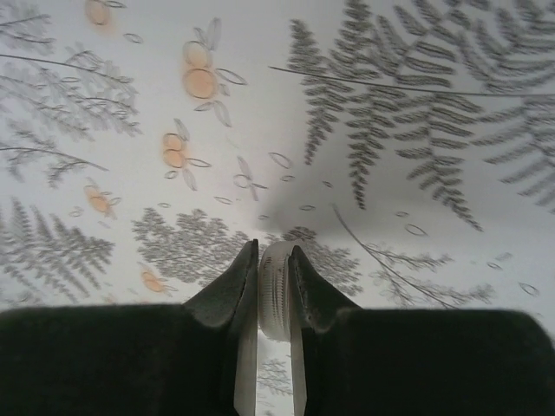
Does the camera see pixel (448, 157) from a shorter distance than pixel (284, 341)? Yes or no?
Yes
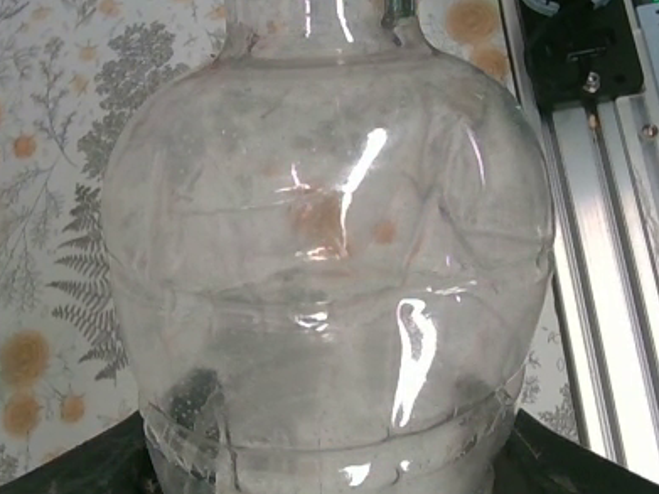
Does the camera see pixel (181, 14) from a shorter distance than pixel (275, 7)? Yes or no?
No
